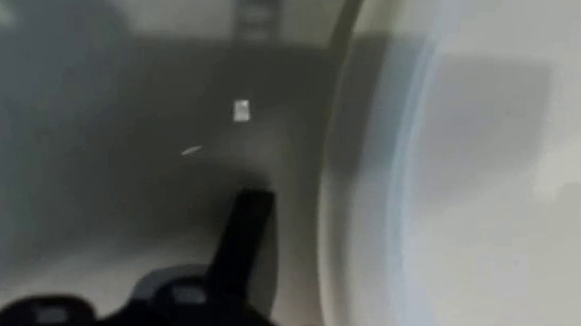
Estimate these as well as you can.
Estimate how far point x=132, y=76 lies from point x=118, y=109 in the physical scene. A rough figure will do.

6 millimetres

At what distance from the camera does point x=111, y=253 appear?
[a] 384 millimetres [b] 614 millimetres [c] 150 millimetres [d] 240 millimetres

[c]

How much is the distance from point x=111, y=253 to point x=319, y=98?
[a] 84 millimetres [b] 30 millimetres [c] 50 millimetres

[c]

